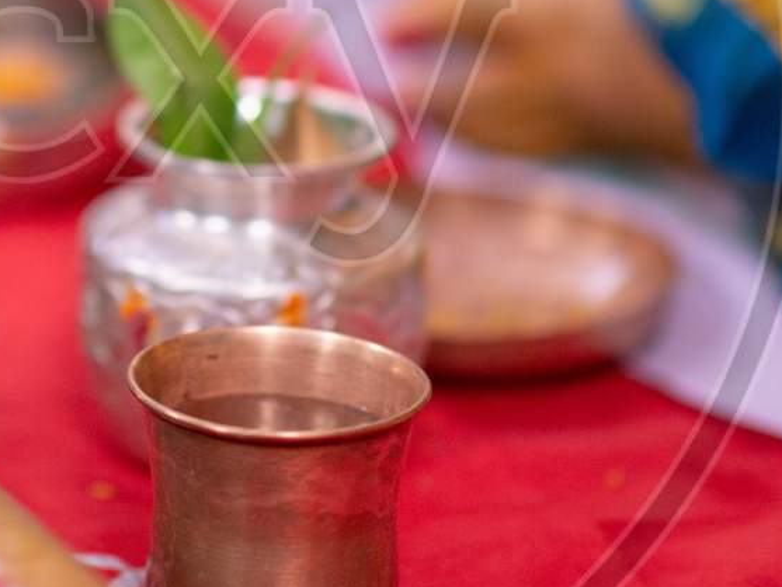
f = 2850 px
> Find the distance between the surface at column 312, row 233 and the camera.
78.8cm
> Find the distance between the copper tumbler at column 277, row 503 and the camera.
67.3cm
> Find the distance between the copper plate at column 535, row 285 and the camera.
94.7cm
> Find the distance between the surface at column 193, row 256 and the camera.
78.7cm
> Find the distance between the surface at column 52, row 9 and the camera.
122.2cm
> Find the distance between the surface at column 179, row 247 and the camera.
79.0cm
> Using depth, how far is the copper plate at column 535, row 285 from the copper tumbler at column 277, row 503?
29.6cm
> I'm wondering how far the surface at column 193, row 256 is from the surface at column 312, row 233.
3.4cm
